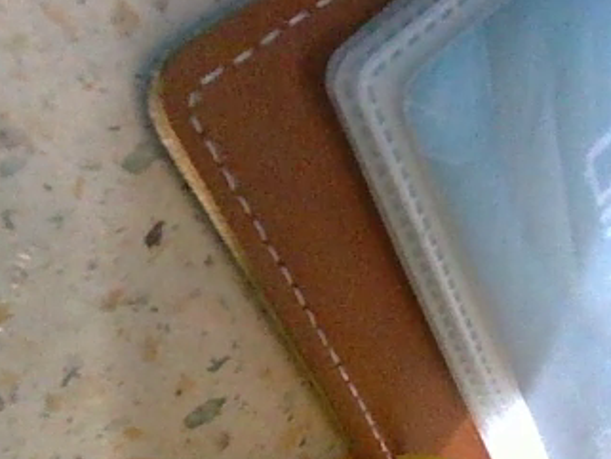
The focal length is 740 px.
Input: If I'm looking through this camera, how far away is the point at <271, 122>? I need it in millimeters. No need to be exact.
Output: 65
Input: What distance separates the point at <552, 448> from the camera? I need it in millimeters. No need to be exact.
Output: 99
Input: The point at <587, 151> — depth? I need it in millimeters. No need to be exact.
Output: 85
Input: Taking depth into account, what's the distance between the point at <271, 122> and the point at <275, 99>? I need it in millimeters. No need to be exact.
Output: 2
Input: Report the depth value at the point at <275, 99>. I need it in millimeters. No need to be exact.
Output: 65
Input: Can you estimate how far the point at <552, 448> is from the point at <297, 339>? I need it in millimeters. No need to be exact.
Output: 46
